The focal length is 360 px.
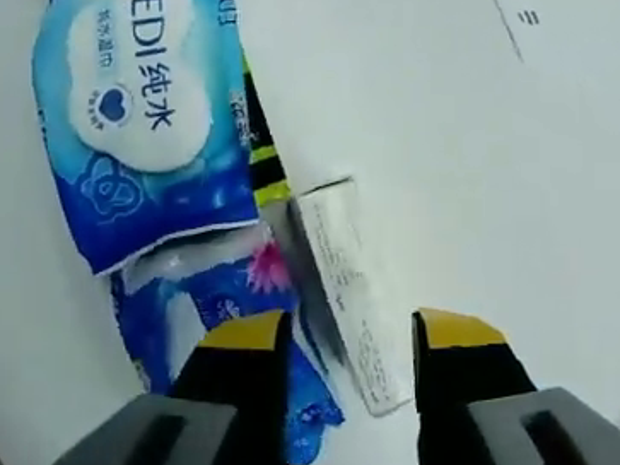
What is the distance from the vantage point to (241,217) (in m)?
0.171

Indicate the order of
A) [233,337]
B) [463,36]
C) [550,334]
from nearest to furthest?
[233,337] < [463,36] < [550,334]

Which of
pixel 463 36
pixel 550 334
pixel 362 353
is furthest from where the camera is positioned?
pixel 550 334

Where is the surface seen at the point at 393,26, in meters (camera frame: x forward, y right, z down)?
(0.212, 0.056, -0.139)

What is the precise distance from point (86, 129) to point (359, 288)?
14.8 centimetres

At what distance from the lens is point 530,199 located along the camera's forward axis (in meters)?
0.237

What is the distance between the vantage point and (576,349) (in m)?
0.258

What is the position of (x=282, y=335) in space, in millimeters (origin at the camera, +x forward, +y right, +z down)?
(100, -8, 30)

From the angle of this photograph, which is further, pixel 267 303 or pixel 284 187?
pixel 284 187

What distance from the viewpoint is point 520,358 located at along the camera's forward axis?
24.6 centimetres

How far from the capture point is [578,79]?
24.0 cm

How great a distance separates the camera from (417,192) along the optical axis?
0.729 feet

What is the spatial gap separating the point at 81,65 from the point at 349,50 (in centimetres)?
16.3

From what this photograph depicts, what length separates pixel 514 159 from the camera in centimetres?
23.2

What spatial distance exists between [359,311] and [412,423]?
144 millimetres

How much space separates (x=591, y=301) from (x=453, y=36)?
0.886 feet

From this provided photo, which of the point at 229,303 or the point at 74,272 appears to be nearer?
the point at 229,303

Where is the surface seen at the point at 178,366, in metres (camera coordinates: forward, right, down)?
(0.147, -0.059, 0.062)

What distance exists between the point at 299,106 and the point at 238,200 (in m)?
0.077

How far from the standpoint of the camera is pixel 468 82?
0.731 feet

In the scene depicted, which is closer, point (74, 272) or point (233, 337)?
point (233, 337)

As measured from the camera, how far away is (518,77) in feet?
0.752

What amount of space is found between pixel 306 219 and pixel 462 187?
0.131 metres
